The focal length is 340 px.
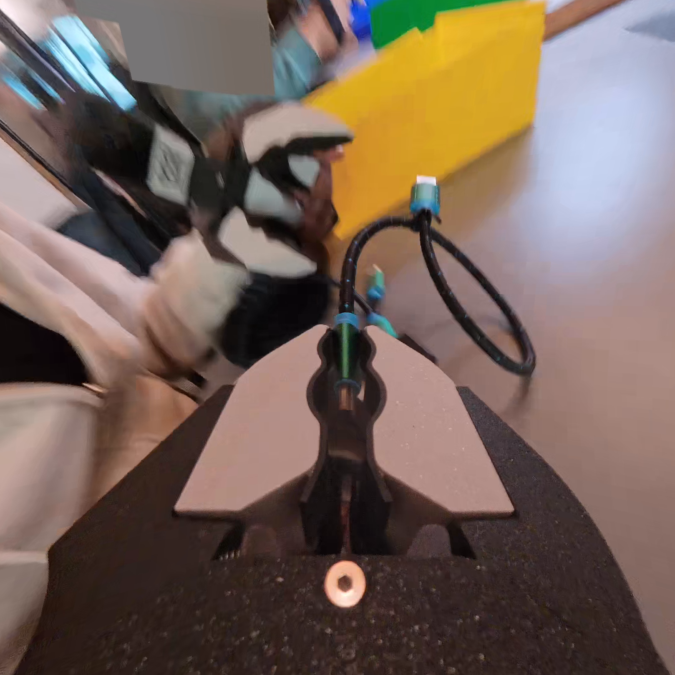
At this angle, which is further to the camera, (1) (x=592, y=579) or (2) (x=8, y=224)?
(2) (x=8, y=224)

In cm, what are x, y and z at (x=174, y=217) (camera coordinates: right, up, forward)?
(-41.3, 30.3, 89.5)

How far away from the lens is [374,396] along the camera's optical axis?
9.7 centimetres

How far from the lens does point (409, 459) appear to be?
0.072 meters

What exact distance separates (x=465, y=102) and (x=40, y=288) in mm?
430

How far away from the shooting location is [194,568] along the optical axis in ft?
0.179

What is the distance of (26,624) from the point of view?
19.9 centimetres

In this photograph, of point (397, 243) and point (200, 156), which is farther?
point (397, 243)

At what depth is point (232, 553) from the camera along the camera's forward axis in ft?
0.199

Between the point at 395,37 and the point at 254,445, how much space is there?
886mm

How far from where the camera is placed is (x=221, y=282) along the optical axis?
0.344 metres

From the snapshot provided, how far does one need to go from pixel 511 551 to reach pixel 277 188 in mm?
264

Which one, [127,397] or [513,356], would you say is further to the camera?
[127,397]

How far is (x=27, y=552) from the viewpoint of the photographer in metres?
0.198

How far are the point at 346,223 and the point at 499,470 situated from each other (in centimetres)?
37.2

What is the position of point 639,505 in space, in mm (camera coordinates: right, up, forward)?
(132, -74, 137)

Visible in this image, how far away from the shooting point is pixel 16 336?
0.268 m
